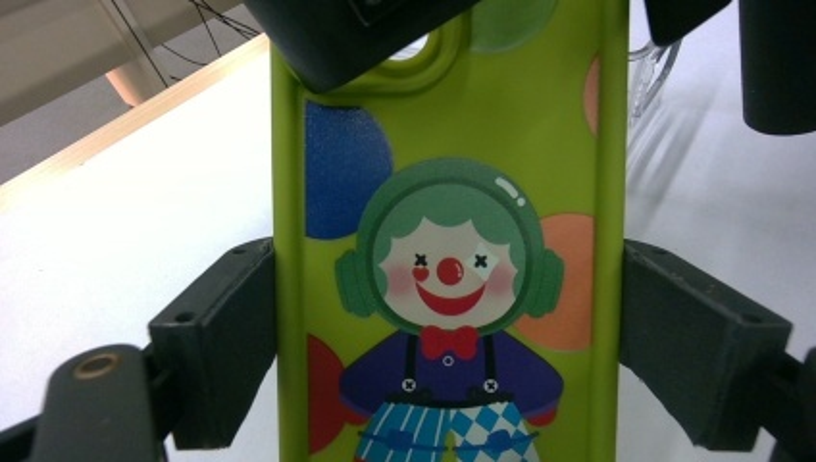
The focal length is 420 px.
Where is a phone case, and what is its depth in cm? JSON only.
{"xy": [449, 172], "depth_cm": 8.1}
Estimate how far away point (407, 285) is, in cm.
8.2
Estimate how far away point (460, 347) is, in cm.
8.3
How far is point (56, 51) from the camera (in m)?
1.237
